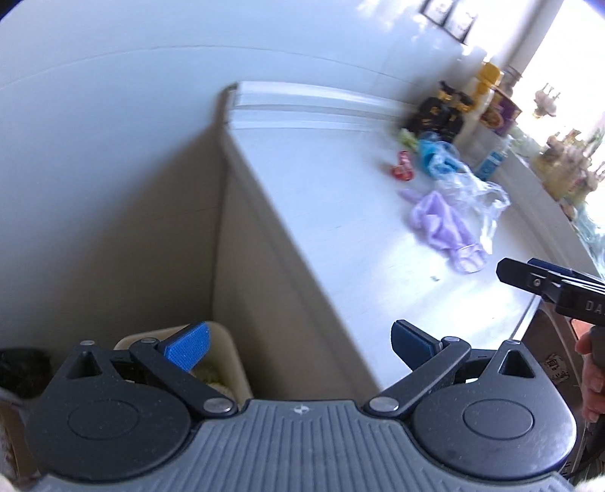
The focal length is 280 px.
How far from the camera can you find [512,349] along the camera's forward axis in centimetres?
7.9

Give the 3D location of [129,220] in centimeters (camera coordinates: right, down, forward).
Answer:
(-27.0, -5.4, 37.4)

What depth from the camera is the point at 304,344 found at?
0.31 metres

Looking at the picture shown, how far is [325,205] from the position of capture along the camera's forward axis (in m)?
0.29

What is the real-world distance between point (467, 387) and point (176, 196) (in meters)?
0.43

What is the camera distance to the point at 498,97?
16.97 inches

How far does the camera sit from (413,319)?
240 mm

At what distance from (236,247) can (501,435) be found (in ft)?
1.39

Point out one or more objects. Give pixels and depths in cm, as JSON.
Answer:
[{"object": "white countertop", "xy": [340, 212], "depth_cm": 29.3}]

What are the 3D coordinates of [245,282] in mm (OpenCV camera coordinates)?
(-89, 43, 435)

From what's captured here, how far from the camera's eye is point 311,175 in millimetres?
315

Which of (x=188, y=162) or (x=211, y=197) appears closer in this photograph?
(x=188, y=162)

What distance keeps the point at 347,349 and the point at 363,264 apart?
85mm

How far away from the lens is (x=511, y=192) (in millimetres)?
511

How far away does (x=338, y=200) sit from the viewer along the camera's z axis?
305 millimetres

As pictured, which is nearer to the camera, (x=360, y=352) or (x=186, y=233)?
(x=360, y=352)

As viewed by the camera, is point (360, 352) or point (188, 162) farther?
point (188, 162)

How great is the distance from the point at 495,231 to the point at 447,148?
0.563ft
